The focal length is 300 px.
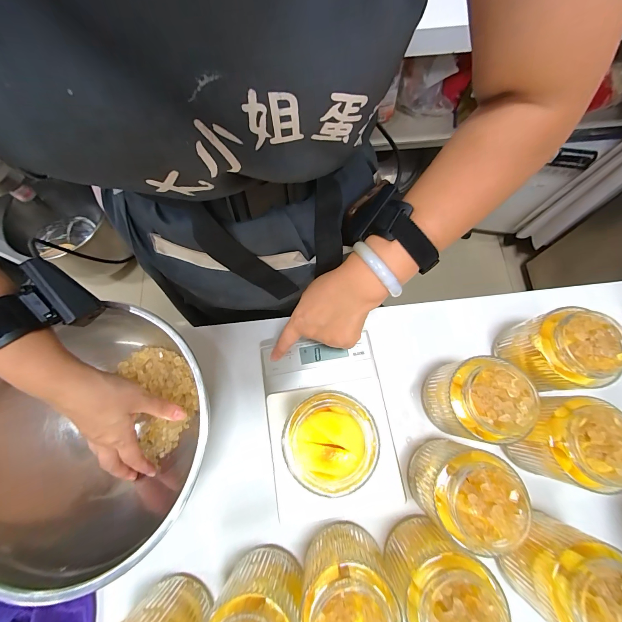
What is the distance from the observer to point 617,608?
23.6 centimetres

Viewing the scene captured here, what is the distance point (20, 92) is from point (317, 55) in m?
0.139

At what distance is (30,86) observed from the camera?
12.7 centimetres

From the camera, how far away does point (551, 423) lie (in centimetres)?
30.4

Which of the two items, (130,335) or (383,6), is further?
(130,335)

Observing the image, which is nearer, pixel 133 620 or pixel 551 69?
pixel 551 69

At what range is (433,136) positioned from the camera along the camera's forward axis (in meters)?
0.898

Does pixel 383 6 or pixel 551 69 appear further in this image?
pixel 551 69

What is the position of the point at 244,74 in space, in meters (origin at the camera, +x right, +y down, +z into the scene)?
(-0.036, -0.129, 0.163)

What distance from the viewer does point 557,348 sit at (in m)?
0.309

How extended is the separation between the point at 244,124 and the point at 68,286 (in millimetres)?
234

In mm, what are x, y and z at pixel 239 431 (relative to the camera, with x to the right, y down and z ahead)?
(-90, 151, 376)

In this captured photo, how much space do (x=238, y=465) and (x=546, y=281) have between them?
1.360 m

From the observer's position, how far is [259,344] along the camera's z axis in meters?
0.418

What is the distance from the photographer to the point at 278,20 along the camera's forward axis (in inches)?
5.68

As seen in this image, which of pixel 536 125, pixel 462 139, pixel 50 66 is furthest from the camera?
pixel 462 139

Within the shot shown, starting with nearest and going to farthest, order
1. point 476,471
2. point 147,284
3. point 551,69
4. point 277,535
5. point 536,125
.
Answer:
1. point 551,69
2. point 536,125
3. point 476,471
4. point 277,535
5. point 147,284

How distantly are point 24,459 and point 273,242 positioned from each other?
367 mm

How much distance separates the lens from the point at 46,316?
27.4 cm

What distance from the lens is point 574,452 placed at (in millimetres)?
276

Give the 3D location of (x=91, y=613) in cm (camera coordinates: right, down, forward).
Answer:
(-24.6, 33.9, 33.5)

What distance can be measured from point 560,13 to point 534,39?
0.015 meters

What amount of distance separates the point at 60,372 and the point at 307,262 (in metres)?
0.258
